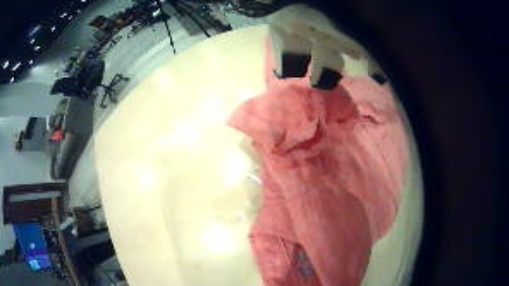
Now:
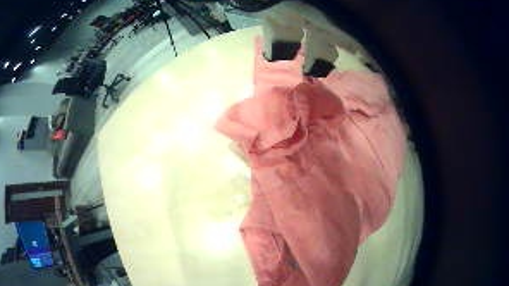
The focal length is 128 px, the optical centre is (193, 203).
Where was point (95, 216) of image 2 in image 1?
[93, 218]
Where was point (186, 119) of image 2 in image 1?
[190, 118]
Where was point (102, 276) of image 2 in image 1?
[101, 279]
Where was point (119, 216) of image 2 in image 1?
[118, 218]
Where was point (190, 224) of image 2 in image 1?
[193, 228]
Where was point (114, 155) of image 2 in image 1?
[113, 155]
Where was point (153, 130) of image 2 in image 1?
[155, 129]
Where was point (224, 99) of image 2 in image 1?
[230, 97]
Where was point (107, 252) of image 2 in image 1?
[106, 255]
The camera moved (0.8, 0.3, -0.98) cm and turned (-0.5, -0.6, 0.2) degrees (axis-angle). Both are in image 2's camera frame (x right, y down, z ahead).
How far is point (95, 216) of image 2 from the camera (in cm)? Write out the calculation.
In image 1: (93, 218)
Lens distortion: too large to triangulate
Depth ~ 201.5 cm
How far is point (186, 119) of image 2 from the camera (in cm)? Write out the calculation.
In image 1: (190, 118)
Lens distortion: too large to triangulate
Depth ~ 18.6 cm
